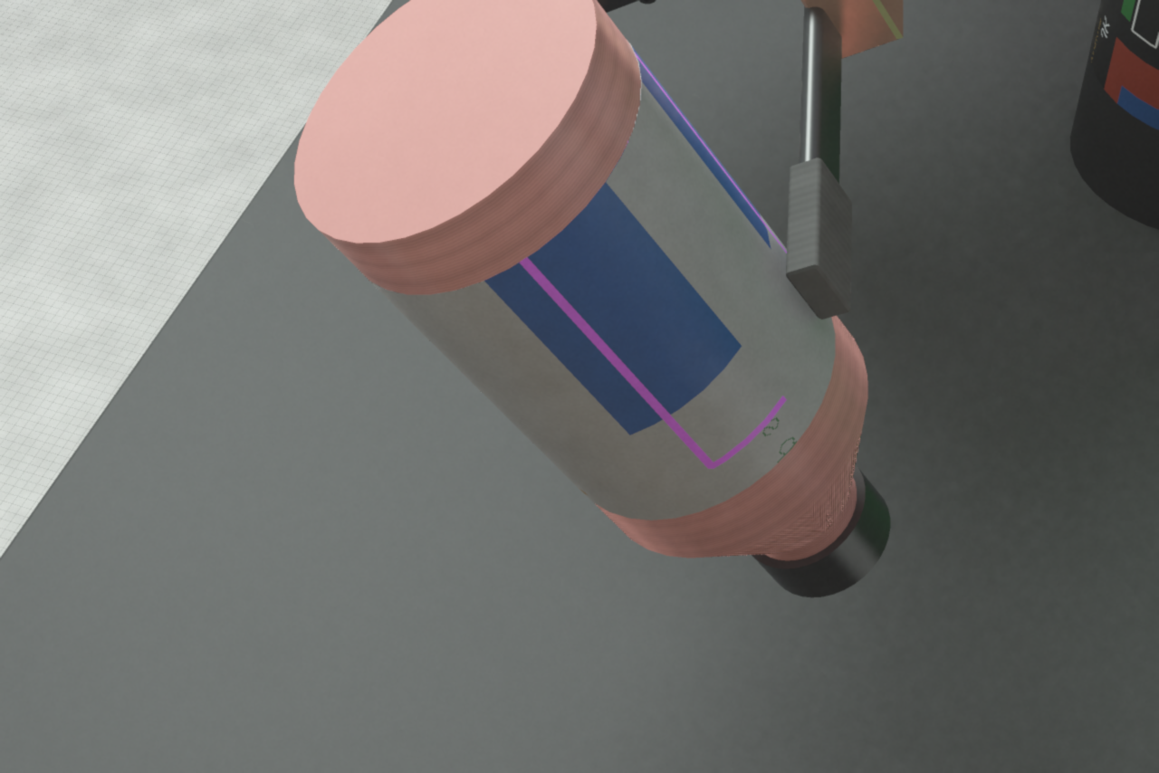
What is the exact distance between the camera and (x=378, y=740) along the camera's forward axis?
561mm

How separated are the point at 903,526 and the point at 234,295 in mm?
232

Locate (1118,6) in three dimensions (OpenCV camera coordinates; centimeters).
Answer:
(17.6, -12.4, 67.0)

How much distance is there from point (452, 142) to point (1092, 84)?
0.412 metres

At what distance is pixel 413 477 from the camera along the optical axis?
0.626 metres

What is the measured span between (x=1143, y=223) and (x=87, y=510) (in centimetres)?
36.4

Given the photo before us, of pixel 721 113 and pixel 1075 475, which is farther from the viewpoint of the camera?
pixel 721 113

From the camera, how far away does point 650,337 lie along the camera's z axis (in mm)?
360

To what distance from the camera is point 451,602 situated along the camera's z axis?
593 mm

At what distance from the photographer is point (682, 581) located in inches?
23.57

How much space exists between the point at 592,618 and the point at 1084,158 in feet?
0.849

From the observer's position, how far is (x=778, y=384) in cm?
38.2

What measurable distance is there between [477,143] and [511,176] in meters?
0.013

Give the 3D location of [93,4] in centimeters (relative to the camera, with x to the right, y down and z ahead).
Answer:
(-48.1, -37.8, 203.5)

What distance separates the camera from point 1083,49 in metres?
0.771

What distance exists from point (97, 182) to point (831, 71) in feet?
4.979

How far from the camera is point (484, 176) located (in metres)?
0.333

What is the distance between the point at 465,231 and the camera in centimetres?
33.4

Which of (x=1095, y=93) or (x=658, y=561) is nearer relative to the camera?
(x=658, y=561)

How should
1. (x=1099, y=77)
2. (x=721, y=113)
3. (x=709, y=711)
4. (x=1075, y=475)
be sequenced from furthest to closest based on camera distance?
(x=721, y=113) > (x=1099, y=77) > (x=1075, y=475) > (x=709, y=711)

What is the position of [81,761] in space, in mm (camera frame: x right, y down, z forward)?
(-135, 101, 556)

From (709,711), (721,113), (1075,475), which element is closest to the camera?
(709,711)
